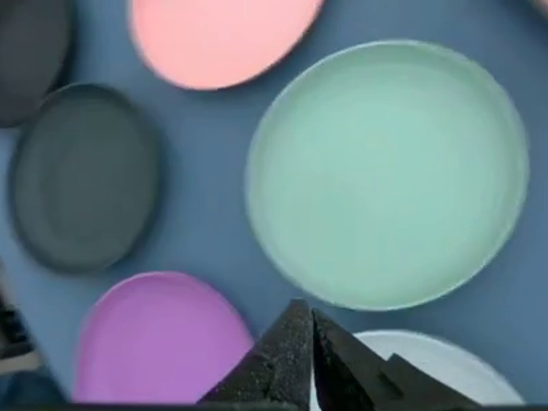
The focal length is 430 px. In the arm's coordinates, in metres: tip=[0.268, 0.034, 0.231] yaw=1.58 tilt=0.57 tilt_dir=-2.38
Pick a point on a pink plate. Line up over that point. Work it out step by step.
Pink plate: pixel (167, 340)
Going straight down, the gripper lands at: (397, 279)
Offset right in the image ≈ -0.210 m
Offset up in the image ≈ -0.062 m
Image right, in the arm's axes = (cos(yaw), sin(yaw)) = (cos(1.58), sin(1.58)) = (-0.009, 1.000)
Image up, in the arm's axes = (-sin(yaw), cos(yaw)) = (-1.000, -0.009)
Move = offset right × image right + offset up × image up = -0.210 × (-0.009, 1.000) + (-0.062) × (-1.000, -0.009) = (0.064, -0.209) m
New position = tip + move = (0.268, 0.034) + (0.064, -0.209) = (0.332, -0.175) m
Distance to move = √(0.064² + (-0.209)²) = 0.219 m
Lined up to begin with (within 0.02 m)? 0.219 ≥ 0.02, so no
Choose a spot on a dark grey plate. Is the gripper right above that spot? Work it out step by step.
Dark grey plate: pixel (84, 167)
Going straight down, the gripper lands at: (397, 279)
Offset right in the image ≈ -0.309 m
Offset up in the image ≈ 0.107 m
Image right, in the arm's axes = (cos(yaw), sin(yaw)) = (cos(1.58), sin(1.58)) = (-0.009, 1.000)
Image up, in the arm's axes = (-sin(yaw), cos(yaw)) = (-1.000, -0.009)
Move = offset right × image right + offset up × image up = -0.309 × (-0.009, 1.000) + 0.107 × (-1.000, -0.009) = (-0.104, -0.310) m
New position = tip + move = (0.268, 0.034) + (-0.104, -0.310) = (0.164, -0.276) m
Distance to move = √((-0.104)² + (-0.310)²) = 0.327 m
Lined up (within 0.02 m)? 0.327 ≥ 0.02, so no
